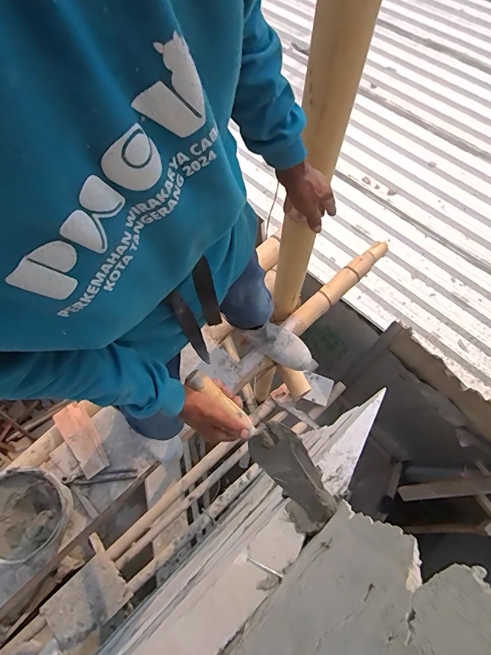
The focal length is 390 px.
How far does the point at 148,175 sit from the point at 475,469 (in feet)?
9.31

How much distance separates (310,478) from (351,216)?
237.5 cm

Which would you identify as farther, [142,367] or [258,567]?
[258,567]

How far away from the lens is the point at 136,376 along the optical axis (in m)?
0.49

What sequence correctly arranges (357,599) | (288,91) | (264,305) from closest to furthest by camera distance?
(357,599) → (288,91) → (264,305)

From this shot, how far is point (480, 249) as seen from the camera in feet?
8.07

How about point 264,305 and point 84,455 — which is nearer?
point 264,305

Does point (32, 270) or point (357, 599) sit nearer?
point (32, 270)

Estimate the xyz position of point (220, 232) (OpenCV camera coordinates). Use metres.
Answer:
(-0.025, -0.095, 0.395)

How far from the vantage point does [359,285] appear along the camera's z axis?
247.2 centimetres

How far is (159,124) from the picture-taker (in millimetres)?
237

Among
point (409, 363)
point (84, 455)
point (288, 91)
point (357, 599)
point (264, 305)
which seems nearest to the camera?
point (357, 599)

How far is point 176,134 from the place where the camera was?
0.817 feet

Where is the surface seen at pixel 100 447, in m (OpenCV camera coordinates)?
(-0.426, 0.353, 1.138)

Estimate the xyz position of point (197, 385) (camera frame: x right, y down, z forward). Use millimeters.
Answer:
(-71, 86, 572)

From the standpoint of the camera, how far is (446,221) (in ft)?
8.38

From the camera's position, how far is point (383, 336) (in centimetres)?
228.6

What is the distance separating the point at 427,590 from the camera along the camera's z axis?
0.27 metres

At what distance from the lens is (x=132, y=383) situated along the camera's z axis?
48.4 cm

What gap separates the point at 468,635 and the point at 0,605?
3.997 ft

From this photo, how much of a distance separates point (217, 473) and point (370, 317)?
1.47 m

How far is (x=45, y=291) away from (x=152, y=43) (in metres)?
0.15

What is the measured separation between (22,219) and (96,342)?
154mm
